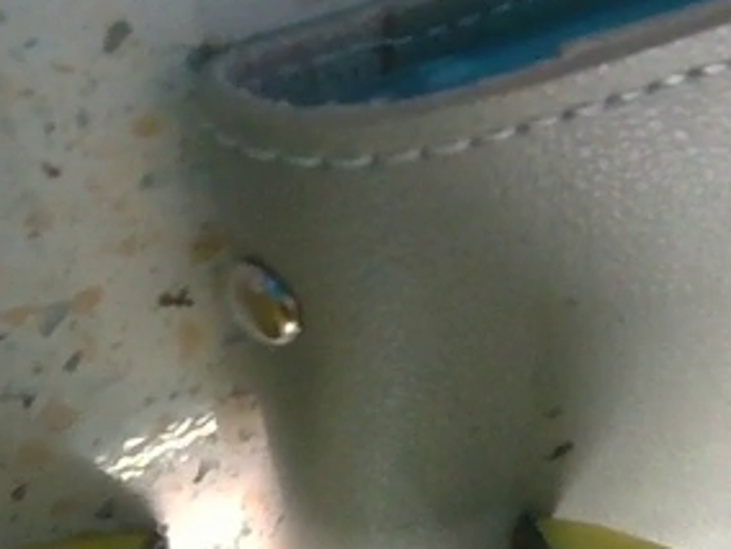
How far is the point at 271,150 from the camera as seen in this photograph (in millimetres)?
64

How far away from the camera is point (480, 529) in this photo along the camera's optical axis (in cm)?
8.9

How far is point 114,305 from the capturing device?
0.248 feet

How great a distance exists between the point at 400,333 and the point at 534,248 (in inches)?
0.44

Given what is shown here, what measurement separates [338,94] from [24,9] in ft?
0.08

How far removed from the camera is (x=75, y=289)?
73 mm

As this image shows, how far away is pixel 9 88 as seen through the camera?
6.2 cm

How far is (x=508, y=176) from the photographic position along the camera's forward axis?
66mm

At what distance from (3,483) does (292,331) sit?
0.03 m

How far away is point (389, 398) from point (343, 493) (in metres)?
0.01

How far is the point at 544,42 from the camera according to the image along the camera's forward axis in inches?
3.02

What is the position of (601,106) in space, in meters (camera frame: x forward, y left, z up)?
(0.066, -0.015, 0.011)

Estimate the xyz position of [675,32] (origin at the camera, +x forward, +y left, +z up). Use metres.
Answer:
(0.066, -0.020, 0.016)

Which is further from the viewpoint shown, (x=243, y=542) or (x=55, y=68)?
(x=243, y=542)

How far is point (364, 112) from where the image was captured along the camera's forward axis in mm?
62

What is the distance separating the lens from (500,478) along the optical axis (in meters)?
0.09

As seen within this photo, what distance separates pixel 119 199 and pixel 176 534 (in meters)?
0.04

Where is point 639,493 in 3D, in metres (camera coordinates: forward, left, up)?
(0.094, -0.025, -0.020)

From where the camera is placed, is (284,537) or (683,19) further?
(284,537)

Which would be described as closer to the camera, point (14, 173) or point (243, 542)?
point (14, 173)

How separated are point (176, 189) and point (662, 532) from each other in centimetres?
5.9
